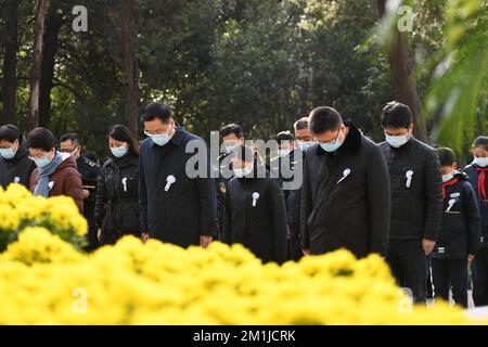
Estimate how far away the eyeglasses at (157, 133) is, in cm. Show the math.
Edge pixels: (144, 131), (168, 132)
Actual size ≈ 19.5 cm
Size in the image = sqrt((168 - 144)^2 + (132 - 131)^2) = 24 px
Focal length ≈ 1940 px
Depth = focal length * actual size / size in the image = 1940 * 19.5 / 24 = 1576.2 cm
